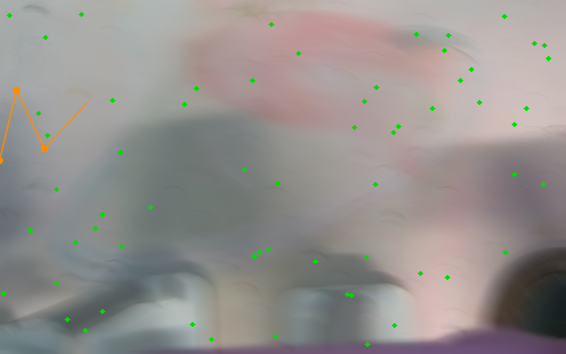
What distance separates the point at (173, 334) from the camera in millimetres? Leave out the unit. 234
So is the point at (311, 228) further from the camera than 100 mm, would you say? Yep
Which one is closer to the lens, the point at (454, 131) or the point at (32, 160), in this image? point at (454, 131)
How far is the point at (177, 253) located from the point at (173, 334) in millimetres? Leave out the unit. 40
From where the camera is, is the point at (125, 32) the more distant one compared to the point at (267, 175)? Yep
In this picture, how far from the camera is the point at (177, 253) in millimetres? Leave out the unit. 243
